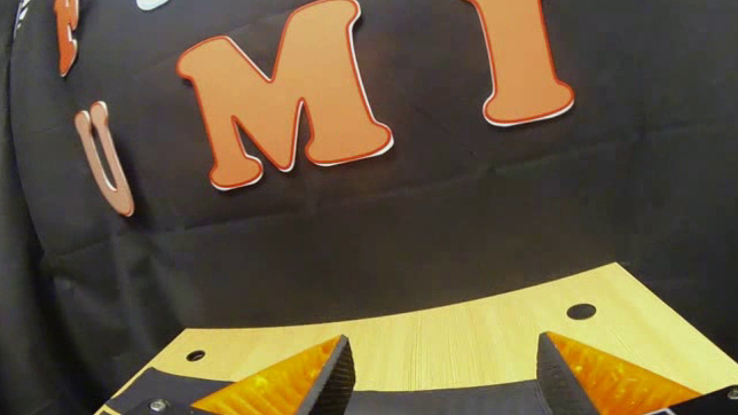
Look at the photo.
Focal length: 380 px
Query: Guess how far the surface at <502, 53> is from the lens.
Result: Roughly 51.6 centimetres.
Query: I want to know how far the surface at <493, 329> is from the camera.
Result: Roughly 60.2 centimetres.
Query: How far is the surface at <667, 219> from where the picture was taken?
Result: Roughly 57.5 centimetres.
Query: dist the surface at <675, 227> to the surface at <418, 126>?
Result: Roughly 59.5 centimetres.
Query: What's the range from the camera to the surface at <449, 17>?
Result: Roughly 50.3 centimetres.
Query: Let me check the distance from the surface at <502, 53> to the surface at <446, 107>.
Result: Roughly 14.0 centimetres.
